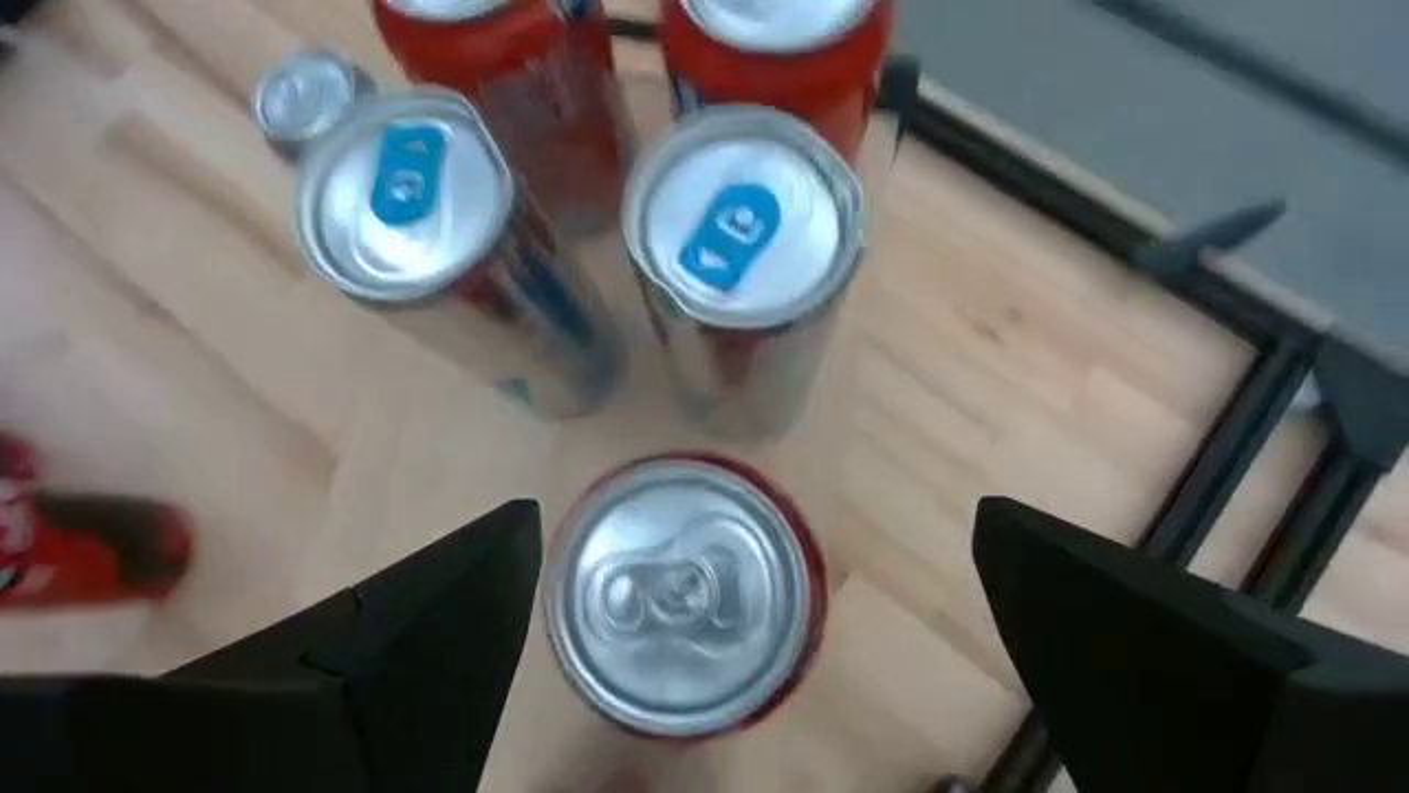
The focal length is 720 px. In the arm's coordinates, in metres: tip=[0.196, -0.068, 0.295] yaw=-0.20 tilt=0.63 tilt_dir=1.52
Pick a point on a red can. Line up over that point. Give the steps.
Red can: pixel (679, 617)
Spot straight below the gripper: (769, 541)
Error right in the picture ~ -0.018 m
Error up in the picture ~ -0.015 m
Picture right, in the arm's axes = (cos(yaw), sin(yaw)) = (cos(-0.20), sin(-0.20)) = (0.980, -0.199)
Picture up, in the arm's axes = (-sin(yaw), cos(yaw)) = (0.199, 0.980)
Move = error right * picture right + error up * picture up = -0.018 * (0.980, -0.199) + (-0.015) * (0.199, 0.980) = (-0.021, -0.011) m
Goal = tip + move = (0.196, -0.068) + (-0.021, -0.011) = (0.175, -0.079) m
Distance to move = sqrt((-0.021)**2 + (-0.011)**2) = 0.024 m
Already lined up (within 0.02 m)? 0.024 >= 0.02, so no
